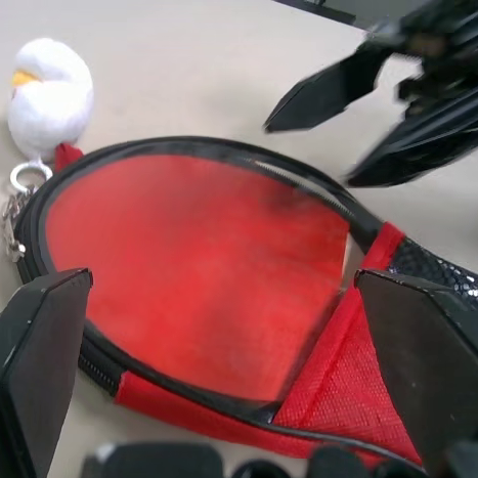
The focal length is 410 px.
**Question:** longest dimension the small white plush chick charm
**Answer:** 6.1 cm

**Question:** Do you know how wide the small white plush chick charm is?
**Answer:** 4.1 cm

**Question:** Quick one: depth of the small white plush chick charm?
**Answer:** 20.4 cm

